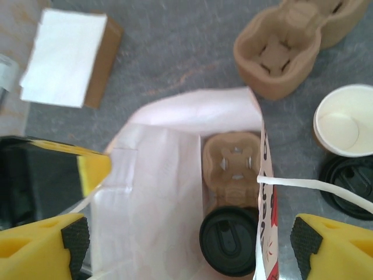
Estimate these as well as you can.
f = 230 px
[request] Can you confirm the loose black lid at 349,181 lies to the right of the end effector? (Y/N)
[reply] Y
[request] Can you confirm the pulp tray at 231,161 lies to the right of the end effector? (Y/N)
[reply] Y
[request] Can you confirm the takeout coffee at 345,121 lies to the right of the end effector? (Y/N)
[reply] Y
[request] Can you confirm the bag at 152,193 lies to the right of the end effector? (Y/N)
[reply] N
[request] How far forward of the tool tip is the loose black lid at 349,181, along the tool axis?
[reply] 0.196 metres
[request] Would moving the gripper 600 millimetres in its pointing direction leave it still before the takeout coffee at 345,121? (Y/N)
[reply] N
